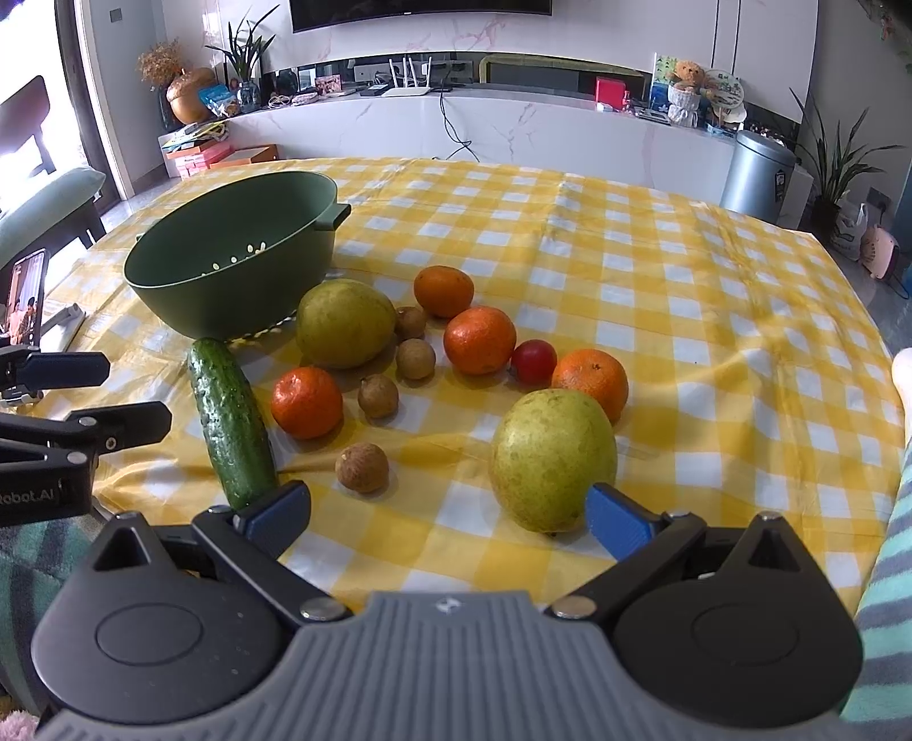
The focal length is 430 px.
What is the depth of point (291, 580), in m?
0.06
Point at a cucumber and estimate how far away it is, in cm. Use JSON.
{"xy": [229, 412], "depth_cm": 22.1}
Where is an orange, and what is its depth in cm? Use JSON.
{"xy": [479, 341], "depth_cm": 25.6}
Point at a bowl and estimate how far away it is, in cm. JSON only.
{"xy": [245, 227], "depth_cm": 38.5}
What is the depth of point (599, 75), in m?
1.40
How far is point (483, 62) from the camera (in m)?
1.50
